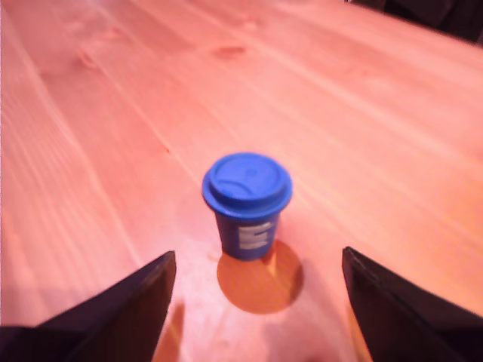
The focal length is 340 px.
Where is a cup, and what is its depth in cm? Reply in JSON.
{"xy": [247, 188], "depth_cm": 12.7}
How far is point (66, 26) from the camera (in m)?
0.376
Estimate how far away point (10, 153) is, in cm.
21.1
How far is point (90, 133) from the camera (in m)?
0.226
